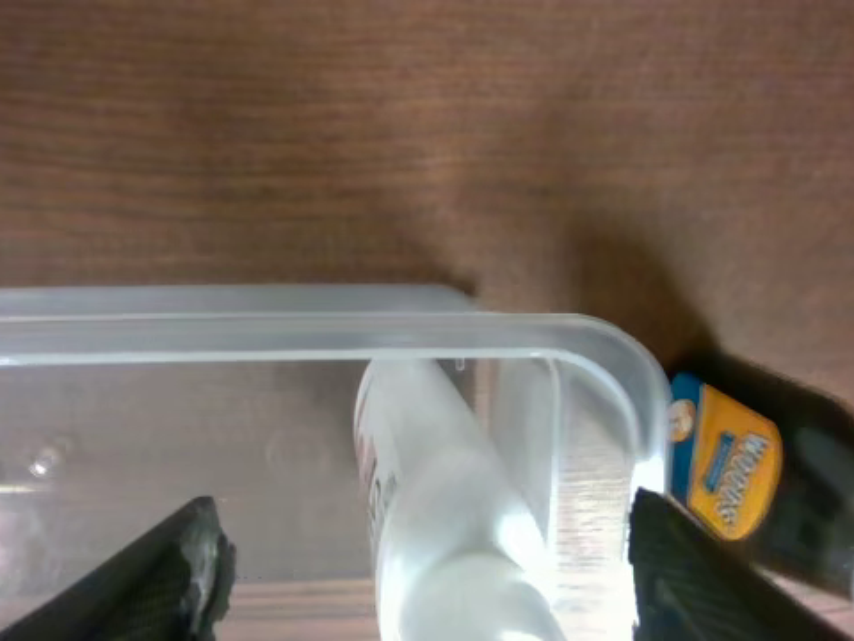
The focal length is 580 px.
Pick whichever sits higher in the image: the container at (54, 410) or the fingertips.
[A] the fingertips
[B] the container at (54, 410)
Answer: B
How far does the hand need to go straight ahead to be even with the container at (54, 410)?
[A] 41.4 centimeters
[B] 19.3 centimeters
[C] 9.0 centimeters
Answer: C
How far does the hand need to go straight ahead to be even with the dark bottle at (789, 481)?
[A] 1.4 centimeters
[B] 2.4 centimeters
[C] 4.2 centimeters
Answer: C
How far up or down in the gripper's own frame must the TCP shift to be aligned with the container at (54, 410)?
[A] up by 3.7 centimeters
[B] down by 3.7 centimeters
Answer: B
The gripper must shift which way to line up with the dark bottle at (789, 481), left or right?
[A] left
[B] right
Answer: B
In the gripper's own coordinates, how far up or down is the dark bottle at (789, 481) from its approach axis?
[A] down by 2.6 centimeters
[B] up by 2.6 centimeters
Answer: A
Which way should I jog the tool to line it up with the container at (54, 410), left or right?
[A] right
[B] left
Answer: B
